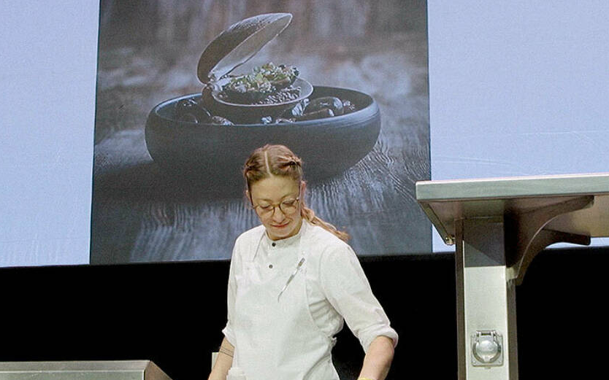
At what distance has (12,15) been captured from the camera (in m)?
3.67

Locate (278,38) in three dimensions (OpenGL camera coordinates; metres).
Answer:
(-0.08, 0.50, -3.52)

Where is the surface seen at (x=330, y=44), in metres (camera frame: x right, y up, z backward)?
(0.08, 0.47, -3.47)

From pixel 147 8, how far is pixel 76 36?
0.26 metres

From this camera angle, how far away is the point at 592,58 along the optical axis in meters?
3.23

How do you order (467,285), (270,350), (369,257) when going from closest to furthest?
1. (467,285)
2. (270,350)
3. (369,257)

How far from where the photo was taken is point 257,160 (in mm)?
2706

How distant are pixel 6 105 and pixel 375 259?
1.34 meters

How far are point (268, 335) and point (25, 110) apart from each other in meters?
1.33

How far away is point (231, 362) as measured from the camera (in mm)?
2916

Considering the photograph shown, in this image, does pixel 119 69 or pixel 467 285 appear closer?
pixel 467 285

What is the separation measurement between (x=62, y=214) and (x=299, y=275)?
3.62ft

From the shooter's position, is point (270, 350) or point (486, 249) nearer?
point (486, 249)

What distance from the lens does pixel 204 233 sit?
11.3 feet

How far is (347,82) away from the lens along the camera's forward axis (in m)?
3.44

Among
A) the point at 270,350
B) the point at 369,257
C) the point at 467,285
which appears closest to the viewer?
the point at 467,285

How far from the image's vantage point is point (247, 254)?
2890 millimetres

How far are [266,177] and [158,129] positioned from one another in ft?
3.11

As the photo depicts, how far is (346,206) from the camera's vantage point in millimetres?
3368

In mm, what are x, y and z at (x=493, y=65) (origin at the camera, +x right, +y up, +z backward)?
(588, 389, -3310)

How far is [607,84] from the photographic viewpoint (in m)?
3.20

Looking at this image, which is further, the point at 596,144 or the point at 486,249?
the point at 596,144

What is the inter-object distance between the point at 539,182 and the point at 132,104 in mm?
2240
